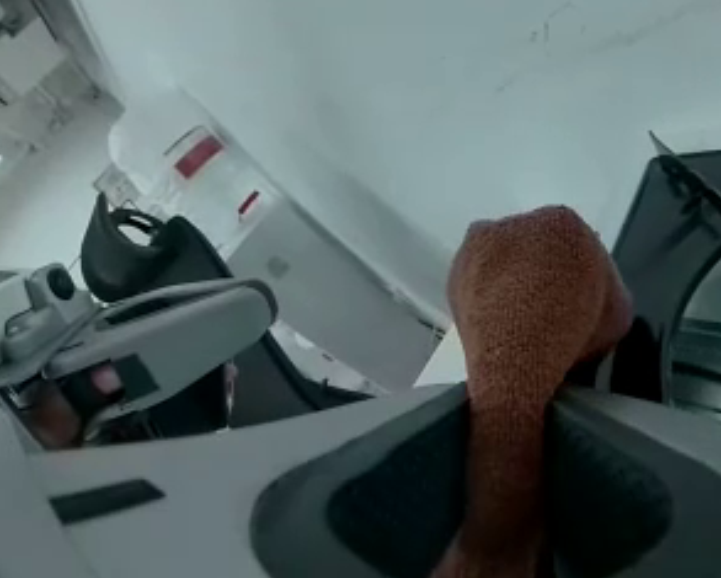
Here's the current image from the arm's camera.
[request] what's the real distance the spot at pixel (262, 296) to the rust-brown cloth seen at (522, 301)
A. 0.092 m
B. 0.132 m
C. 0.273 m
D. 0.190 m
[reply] B.
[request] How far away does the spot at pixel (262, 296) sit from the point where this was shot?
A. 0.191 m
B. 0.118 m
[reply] A.
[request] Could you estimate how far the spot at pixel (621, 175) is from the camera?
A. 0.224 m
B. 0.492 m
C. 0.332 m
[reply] A.
